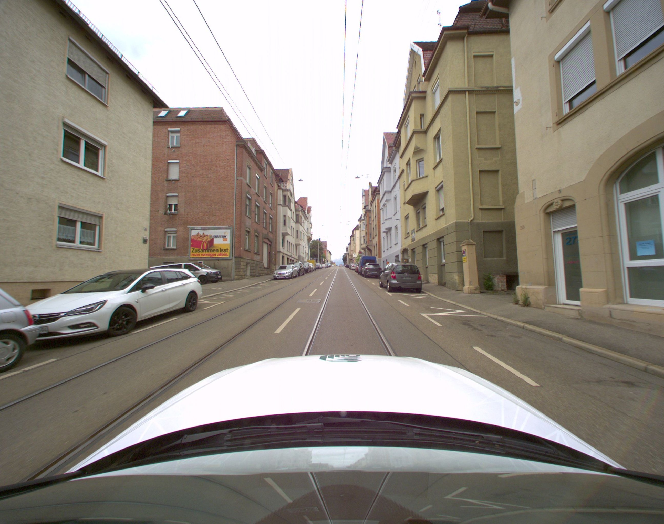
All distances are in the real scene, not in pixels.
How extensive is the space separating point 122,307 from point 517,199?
11.7 meters

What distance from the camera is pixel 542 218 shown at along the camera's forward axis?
294 inches

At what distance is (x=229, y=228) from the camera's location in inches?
886

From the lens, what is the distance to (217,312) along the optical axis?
766 centimetres

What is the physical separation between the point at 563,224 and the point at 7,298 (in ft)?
39.5

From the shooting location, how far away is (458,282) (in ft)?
41.5

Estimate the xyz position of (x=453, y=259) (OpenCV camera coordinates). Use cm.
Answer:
(619, -6, 1311)

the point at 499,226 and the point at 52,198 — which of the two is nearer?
the point at 52,198

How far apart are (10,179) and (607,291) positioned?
15.4 metres

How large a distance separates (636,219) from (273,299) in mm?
10813

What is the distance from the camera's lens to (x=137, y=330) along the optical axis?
577cm

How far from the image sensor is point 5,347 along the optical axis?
369 centimetres

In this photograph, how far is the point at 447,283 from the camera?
13.9m

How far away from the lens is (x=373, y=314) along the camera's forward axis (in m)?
7.25

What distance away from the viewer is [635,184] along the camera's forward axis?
5.54m

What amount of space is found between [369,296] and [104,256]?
1061cm

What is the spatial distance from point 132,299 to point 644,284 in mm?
11384

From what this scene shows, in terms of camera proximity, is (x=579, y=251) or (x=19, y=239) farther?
(x=19, y=239)

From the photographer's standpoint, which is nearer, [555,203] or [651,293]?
[651,293]

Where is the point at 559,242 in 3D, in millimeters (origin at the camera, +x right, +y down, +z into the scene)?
(6551, -525, 7293)

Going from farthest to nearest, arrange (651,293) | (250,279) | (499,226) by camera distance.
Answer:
(250,279)
(499,226)
(651,293)

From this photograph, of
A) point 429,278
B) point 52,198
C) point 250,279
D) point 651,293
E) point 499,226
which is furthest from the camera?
point 250,279

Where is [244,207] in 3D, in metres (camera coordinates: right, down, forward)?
(-8.63, -4.91, 23.26)
